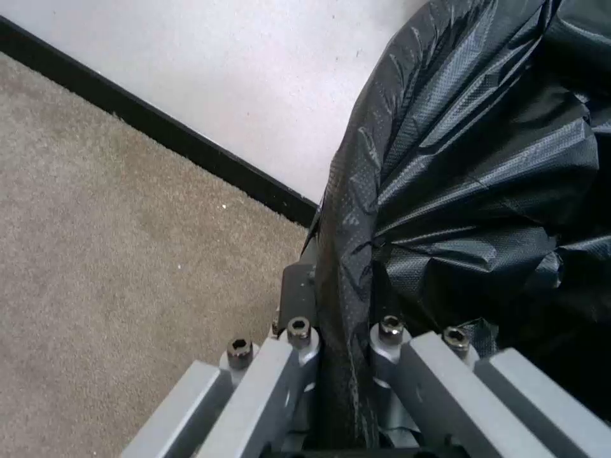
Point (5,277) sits 40.6 cm from the camera.
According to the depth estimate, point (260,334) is 51.8 cm from the camera.
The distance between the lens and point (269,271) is 58.6 cm.
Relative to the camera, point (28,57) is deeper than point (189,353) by 7.4 cm.
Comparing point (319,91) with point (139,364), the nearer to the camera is point (139,364).
